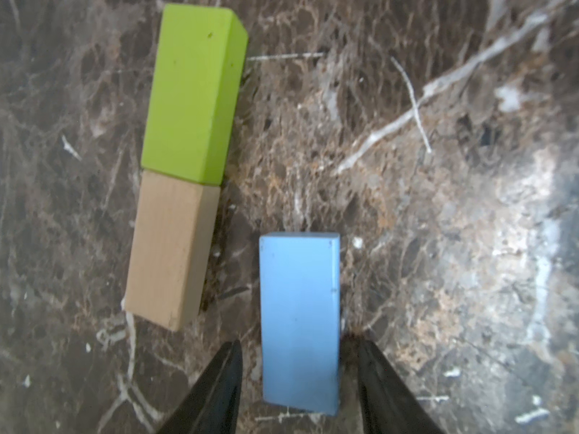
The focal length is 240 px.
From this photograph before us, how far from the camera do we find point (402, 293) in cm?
9.2

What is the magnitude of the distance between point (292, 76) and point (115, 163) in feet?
0.318

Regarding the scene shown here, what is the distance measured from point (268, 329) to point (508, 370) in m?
0.087

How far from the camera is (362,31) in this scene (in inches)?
3.55

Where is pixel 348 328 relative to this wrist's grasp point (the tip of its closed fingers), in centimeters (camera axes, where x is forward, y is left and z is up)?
(0.3, -2.1, 0.8)

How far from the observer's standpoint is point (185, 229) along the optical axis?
0.099 metres

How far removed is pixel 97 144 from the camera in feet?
0.418

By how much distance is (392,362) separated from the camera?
9.4cm

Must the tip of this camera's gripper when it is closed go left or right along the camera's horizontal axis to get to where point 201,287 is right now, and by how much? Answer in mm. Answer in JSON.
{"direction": "left", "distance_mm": 43}

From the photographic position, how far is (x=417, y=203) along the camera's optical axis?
0.089 meters

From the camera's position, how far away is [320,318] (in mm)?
86

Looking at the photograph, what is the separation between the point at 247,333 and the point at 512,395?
0.103 metres

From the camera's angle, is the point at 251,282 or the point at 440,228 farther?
the point at 251,282

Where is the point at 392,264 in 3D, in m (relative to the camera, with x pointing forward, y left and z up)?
(0.092, -0.040, -0.017)

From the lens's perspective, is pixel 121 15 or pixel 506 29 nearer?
pixel 506 29

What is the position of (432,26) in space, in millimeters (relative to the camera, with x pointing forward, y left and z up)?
(84, -51, 63)

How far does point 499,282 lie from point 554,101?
0.192 ft

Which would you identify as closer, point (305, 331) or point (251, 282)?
point (305, 331)

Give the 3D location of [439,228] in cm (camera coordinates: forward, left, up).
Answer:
(8.7, -5.5, -0.4)

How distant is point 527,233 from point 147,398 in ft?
0.599

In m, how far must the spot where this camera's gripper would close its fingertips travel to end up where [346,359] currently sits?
0.021

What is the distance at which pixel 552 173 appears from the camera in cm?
7.7

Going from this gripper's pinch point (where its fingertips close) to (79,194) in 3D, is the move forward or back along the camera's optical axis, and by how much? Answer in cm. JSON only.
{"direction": "forward", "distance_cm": 3.8}

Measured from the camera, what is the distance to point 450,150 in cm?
8.5

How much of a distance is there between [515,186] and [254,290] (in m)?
0.105
